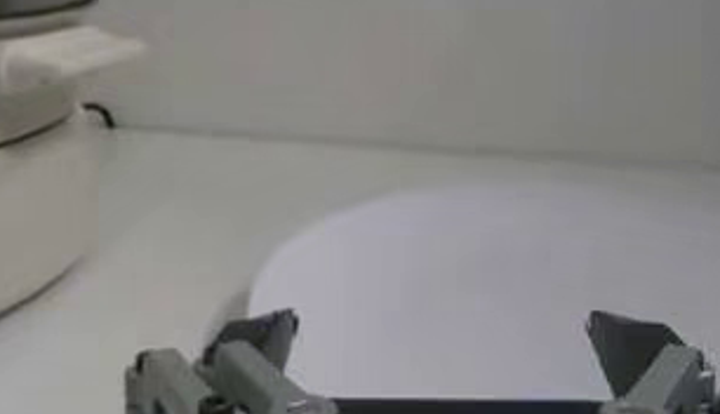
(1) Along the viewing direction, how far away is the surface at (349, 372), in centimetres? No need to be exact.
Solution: The camera is 34 centimetres from the surface at (349, 372).
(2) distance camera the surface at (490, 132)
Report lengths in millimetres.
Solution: Approximately 689 millimetres.
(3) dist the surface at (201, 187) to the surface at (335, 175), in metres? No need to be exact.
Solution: Approximately 0.11 metres.
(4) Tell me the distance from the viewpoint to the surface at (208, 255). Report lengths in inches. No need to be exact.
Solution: It's 19 inches away.
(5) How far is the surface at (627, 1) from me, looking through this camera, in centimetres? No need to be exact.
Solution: Maybe 63 centimetres.
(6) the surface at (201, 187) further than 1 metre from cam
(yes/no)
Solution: No.
